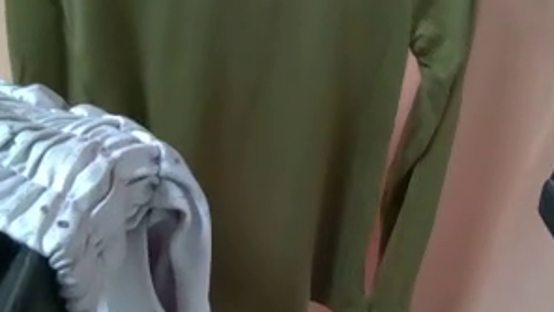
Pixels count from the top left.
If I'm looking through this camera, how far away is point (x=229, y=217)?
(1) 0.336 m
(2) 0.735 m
(2) 0.735 m
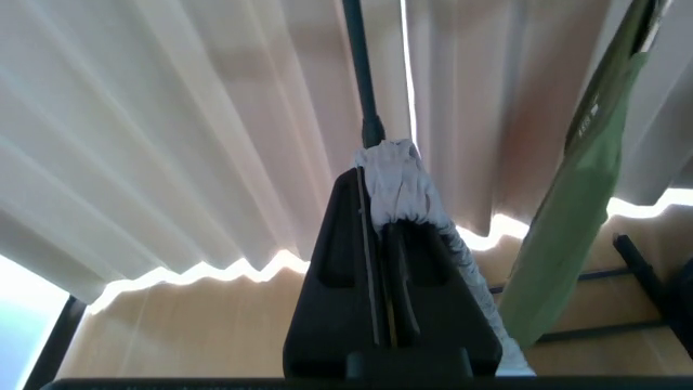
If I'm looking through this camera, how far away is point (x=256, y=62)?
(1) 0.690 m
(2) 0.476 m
(1) 0.690 m
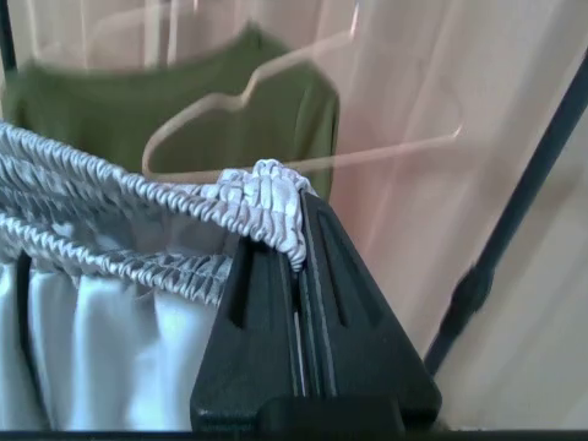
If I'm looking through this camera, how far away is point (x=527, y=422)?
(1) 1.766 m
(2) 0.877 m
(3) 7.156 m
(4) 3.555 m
(2) 0.877 m
